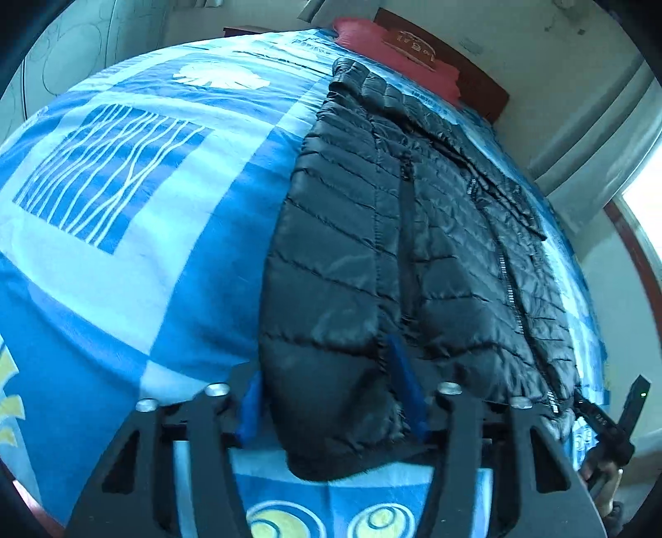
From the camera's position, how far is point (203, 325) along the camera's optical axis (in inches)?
4.45

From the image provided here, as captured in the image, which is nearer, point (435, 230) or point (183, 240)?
point (183, 240)

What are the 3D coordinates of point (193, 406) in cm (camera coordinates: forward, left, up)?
(6.1, 4.3, -3.9)

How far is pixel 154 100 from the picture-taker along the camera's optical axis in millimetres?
181

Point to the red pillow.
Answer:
[397,53]

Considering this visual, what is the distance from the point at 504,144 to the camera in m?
1.234

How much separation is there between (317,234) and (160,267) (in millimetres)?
91

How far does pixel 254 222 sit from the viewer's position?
157mm

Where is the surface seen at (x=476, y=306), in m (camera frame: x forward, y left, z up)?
(0.138, -0.088, -0.018)

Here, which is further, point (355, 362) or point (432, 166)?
point (432, 166)

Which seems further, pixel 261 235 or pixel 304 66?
pixel 304 66

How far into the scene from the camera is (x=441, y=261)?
6.49 inches

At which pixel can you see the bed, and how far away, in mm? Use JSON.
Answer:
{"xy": [123, 248], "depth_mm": 108}

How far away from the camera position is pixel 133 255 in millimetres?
109

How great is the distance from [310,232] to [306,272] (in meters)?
0.027

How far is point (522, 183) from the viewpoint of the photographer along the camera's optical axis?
32.32 inches

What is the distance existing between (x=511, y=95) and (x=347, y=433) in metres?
2.276

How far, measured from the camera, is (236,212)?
155 mm

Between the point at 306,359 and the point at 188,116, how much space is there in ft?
0.833
